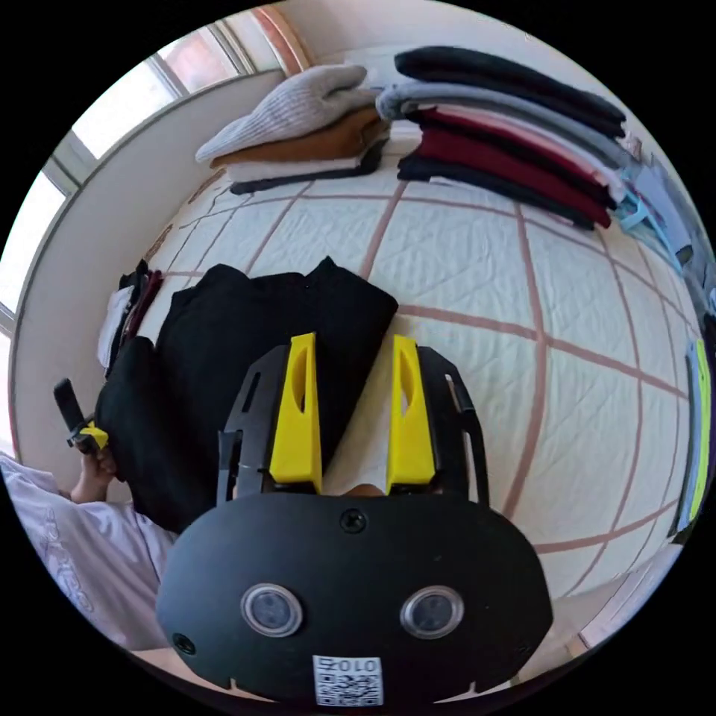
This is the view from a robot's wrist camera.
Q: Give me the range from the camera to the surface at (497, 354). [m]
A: Approximately 0.129 metres.
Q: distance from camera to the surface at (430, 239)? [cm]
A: I'd say 17.2 centimetres.
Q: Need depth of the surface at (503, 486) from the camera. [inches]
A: About 4.1 inches from the camera.
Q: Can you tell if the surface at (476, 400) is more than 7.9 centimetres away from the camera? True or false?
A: true
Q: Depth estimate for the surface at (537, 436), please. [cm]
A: About 10.7 centimetres.
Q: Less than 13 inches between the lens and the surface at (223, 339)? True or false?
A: true
